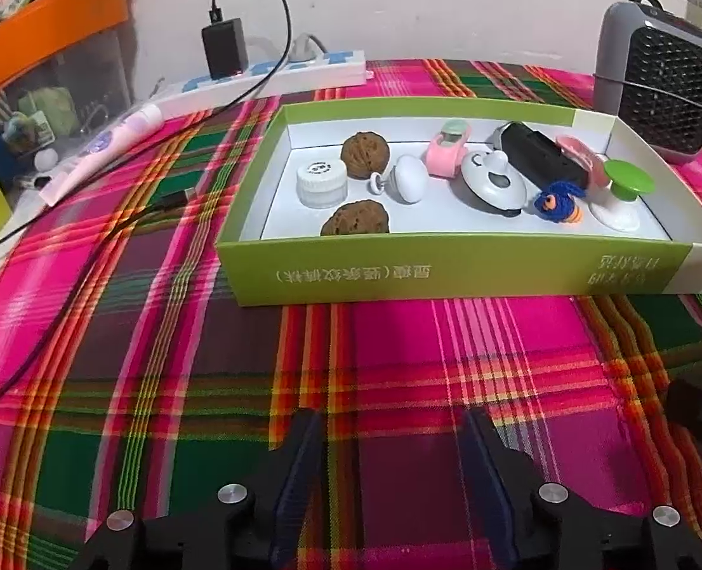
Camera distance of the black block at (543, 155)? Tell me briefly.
Estimated at 20.2 cm.
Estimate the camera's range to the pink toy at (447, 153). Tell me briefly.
Around 20.6 cm.
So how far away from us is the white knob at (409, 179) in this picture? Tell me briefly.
Somewhere near 19.5 cm.
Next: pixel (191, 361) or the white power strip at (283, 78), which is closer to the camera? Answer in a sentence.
I'd say pixel (191, 361).
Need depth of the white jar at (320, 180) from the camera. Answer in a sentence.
It's about 19.4 cm away.
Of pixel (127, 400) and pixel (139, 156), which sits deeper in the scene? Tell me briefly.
Farther: pixel (139, 156)
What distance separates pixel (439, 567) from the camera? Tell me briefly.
Approximately 8.8 cm.
